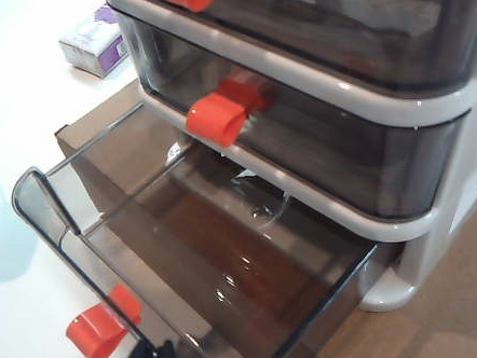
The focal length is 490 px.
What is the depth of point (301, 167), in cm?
16.1
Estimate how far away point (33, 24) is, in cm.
55.7
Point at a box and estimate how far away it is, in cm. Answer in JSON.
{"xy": [94, 47], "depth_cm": 45.1}
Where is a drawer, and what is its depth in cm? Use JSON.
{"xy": [243, 276], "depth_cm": 20.5}
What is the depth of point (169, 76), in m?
0.189
